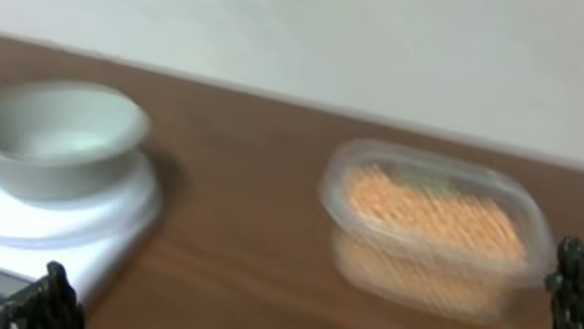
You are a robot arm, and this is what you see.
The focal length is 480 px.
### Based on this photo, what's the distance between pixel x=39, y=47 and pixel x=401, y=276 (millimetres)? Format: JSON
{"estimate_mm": 627}

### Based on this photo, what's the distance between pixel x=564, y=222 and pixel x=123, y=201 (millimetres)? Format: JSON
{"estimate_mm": 423}

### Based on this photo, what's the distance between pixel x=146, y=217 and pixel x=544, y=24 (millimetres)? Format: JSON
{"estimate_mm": 470}

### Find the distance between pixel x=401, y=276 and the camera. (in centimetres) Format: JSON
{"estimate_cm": 34}

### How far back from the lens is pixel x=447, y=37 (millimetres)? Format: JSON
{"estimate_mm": 558}

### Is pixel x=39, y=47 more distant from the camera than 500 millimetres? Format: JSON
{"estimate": true}

